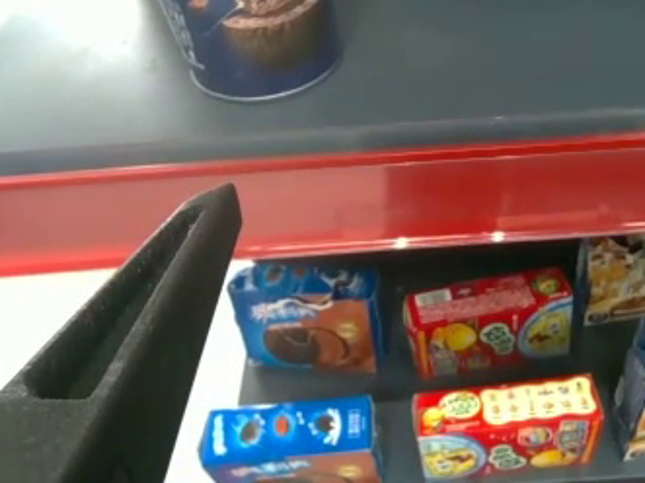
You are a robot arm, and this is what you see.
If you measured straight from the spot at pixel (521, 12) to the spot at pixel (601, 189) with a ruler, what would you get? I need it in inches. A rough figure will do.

4 inches.

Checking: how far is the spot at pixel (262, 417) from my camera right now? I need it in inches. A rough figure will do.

20 inches.

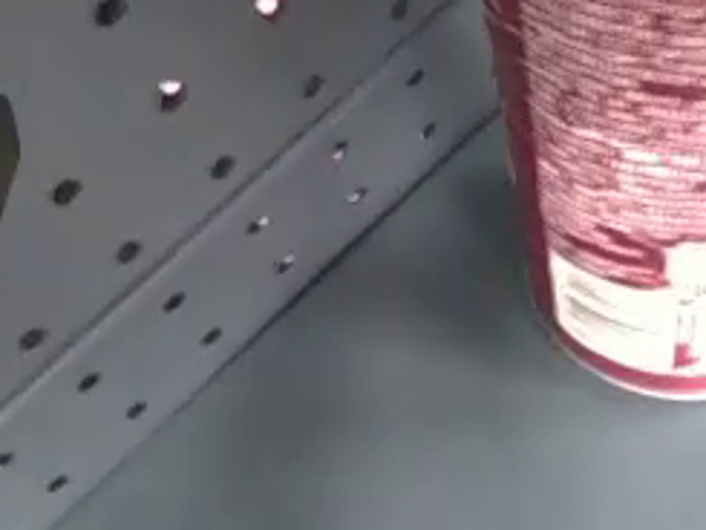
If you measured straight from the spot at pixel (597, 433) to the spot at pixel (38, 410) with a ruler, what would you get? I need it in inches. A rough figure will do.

5 inches.

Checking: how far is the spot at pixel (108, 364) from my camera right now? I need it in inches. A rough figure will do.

8 inches.

